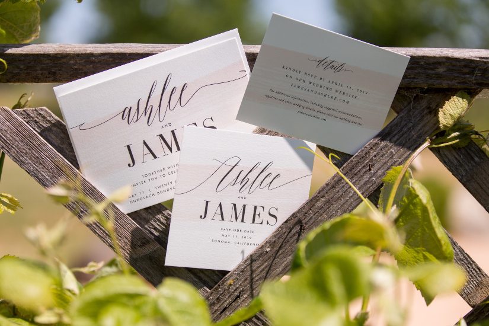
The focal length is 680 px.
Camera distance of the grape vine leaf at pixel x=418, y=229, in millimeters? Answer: 535 mm
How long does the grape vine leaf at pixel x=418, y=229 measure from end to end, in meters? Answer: 0.107 m
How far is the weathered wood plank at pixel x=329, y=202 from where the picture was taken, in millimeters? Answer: 655 mm
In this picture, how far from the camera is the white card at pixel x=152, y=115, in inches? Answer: 25.7 in
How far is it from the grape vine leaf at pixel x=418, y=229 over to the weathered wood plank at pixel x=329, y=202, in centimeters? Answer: 13.3 cm
